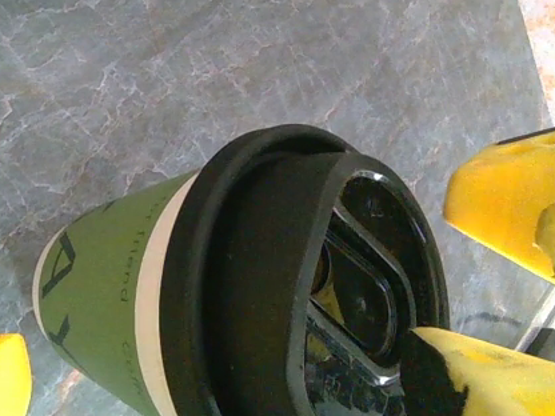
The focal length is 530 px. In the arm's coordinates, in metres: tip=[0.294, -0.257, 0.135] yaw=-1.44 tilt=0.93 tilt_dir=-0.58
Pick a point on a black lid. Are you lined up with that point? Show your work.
Black lid: at (299, 296)
Going straight down, the gripper lands at: (182, 352)
Gap right in the picture: about 0.010 m
Gap up in the picture: about 0.011 m
Picture right, in the arm's axes = (cos(yaw), sin(yaw)) = (cos(-1.44), sin(-1.44)) = (0.130, -0.991)
Picture up, in the arm's axes = (-sin(yaw), cos(yaw)) = (0.991, 0.130)
Move = gap right * picture right + gap up * picture up = 0.010 * (0.130, -0.991) + 0.011 * (0.991, 0.130) = (0.012, -0.008) m
Goal = tip + move = (0.294, -0.257) + (0.012, -0.008) = (0.306, -0.265) m
Length of the move = sqrt(0.012^2 + (-0.008)^2) = 0.014 m
Lined up (within 0.02 m)? 0.014 < 0.02, so yes
